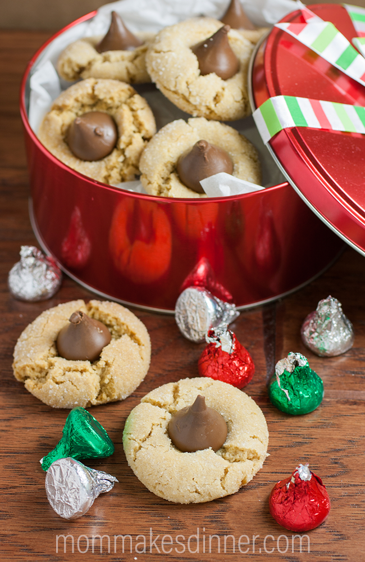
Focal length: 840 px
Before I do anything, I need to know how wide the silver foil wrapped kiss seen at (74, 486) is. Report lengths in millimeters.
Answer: around 23 mm
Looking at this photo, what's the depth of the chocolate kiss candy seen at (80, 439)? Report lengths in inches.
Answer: around 12.9 in
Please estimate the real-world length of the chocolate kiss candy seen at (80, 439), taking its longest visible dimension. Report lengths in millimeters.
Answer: around 28 mm
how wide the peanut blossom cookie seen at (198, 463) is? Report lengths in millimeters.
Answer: around 56 mm
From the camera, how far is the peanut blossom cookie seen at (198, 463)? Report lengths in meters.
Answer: around 0.321 m
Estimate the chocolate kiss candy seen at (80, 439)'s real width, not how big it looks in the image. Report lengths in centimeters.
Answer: around 1.9 cm
